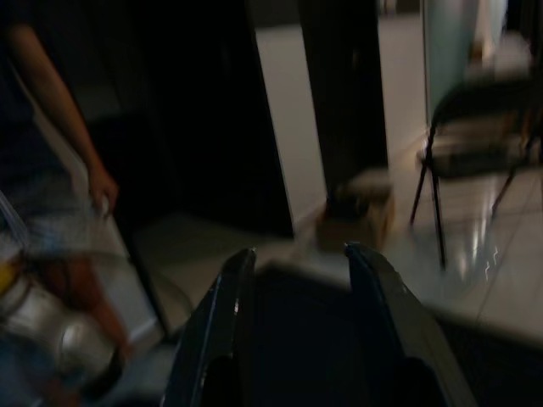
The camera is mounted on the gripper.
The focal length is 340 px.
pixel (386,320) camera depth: 7.5 cm.
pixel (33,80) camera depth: 81.5 cm.
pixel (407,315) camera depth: 7.5 cm.
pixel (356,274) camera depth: 9.6 cm.
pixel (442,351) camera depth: 6.7 cm.
